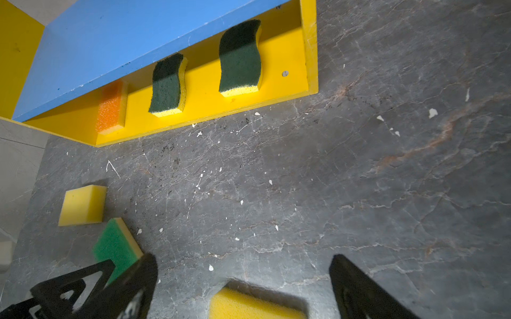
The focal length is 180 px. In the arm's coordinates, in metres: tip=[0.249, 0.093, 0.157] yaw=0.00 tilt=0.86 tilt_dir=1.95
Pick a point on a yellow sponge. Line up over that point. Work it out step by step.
Yellow sponge: at (84, 200)
Where the gripper would land: (289, 238)
Gap right in the picture ≈ -0.405 m
Gap up in the picture ≈ 0.061 m
Picture right, in the arm's axes = (cos(yaw), sin(yaw)) = (cos(0.00), sin(0.00)) = (1.000, 0.000)
Picture up, in the arm's axes = (-sin(yaw), cos(yaw)) = (0.000, 1.000)
Move = gap right * picture right + gap up * picture up = -0.405 * (1.000, 0.000) + 0.061 * (0.000, 1.000) = (-0.405, 0.061) m
Target = tip + move = (0.249, 0.093) + (-0.405, 0.061) = (-0.156, 0.154) m
Length of the move = sqrt((-0.405)^2 + 0.061^2) = 0.410 m
Lined up already (within 0.02 m)? 0.410 >= 0.02, so no
